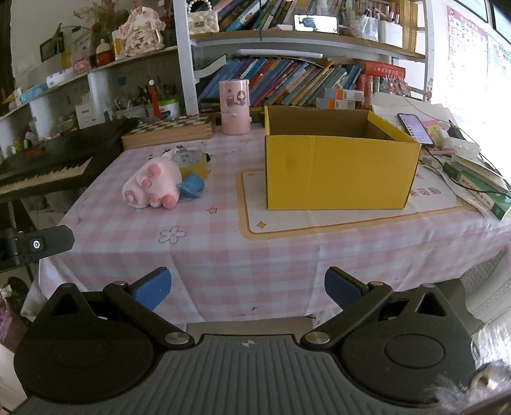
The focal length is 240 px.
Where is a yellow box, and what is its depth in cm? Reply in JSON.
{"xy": [341, 159], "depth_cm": 31.5}
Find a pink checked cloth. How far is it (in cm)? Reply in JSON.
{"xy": [226, 277], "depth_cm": 33.7}
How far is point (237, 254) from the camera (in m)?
0.314
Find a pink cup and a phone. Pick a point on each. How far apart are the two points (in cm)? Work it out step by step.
Pink cup: at (235, 100), depth ≈ 62.5 cm
Phone: at (410, 121), depth ≈ 58.6 cm
Gap across the image ≈ 55.3 cm
Depth gap = 62.5 − 58.6 = 3.9 cm
Straight-line distance = √(gap across the image² + depth gap²) = √(55.3² + 3.9²) = 55.4 cm
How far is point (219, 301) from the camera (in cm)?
37.4
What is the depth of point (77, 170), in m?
0.560
